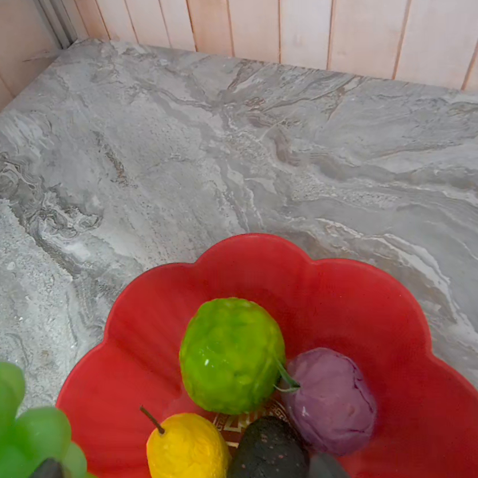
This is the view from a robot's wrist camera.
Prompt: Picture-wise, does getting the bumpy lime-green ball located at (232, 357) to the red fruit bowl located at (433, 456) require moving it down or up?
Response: down

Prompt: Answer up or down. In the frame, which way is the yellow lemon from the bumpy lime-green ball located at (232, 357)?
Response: down

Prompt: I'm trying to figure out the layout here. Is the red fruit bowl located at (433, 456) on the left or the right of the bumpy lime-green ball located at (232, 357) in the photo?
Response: right

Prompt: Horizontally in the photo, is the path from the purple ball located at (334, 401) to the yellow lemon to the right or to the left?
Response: left

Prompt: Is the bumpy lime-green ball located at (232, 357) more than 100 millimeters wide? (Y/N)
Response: N

